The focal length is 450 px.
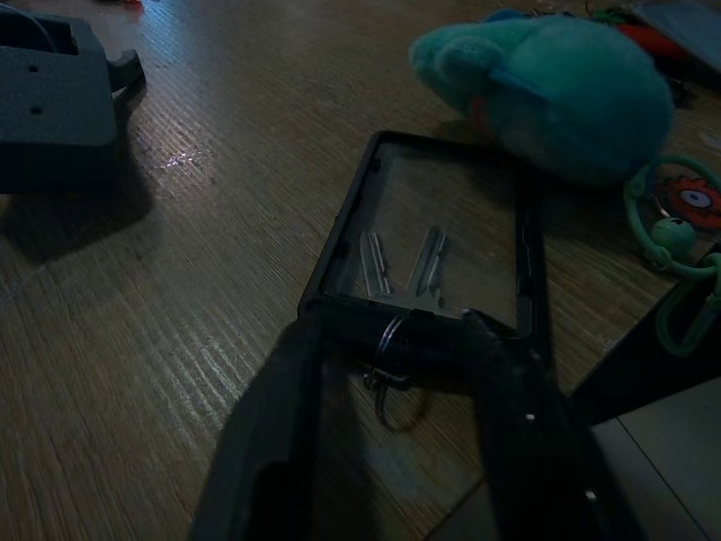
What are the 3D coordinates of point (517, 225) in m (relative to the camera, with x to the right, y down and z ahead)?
(0.056, -0.017, 0.159)

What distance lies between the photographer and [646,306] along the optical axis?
0.136 m

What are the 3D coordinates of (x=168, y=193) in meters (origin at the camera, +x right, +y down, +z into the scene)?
(-0.075, -0.031, 0.171)

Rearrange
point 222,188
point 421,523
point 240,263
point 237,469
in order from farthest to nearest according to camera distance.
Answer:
1. point 222,188
2. point 240,263
3. point 421,523
4. point 237,469

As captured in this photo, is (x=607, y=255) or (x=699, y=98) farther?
(x=699, y=98)

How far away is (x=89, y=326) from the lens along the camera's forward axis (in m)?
0.131

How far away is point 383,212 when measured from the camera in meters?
0.164

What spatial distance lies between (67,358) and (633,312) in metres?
0.166

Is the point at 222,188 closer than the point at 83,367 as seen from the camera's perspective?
No

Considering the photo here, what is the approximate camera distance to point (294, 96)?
0.728 ft

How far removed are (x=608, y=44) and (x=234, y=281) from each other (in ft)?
0.473

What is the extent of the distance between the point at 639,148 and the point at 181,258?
0.154 m

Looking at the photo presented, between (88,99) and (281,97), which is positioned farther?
(281,97)

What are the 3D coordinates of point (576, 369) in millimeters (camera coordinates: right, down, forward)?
(59, 26, 122)

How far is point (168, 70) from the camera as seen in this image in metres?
0.243

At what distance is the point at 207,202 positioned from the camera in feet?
0.549

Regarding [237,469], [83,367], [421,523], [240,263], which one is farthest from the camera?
[240,263]

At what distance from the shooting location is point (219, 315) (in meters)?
0.133

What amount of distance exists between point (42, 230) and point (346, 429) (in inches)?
5.21

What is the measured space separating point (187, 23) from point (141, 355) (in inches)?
9.99

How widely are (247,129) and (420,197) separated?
89mm

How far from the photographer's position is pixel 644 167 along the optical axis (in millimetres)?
147

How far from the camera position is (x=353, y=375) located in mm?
120
